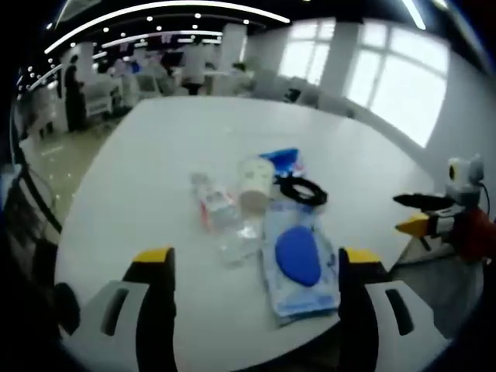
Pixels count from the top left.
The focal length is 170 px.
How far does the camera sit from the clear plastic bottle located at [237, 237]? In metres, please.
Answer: 0.253 m
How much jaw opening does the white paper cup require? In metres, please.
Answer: 0.056 m
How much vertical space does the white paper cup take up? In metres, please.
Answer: 0.060 m
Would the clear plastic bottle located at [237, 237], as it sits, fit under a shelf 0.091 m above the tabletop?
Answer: Yes
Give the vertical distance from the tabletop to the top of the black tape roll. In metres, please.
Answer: 0.026 m
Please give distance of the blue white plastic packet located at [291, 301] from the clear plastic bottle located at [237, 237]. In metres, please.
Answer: 0.130 m
